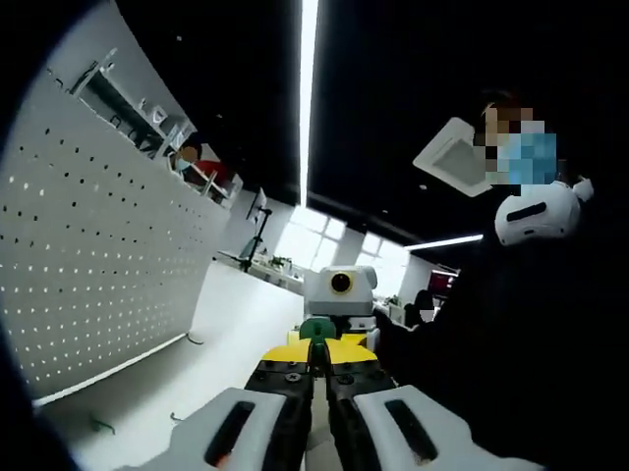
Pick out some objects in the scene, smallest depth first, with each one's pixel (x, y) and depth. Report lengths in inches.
- computer monitor: [259, 202]; 85.2 in
- red object: [207, 167]; 147.3 in
- green potted plant: [276, 262]; 155.0 in

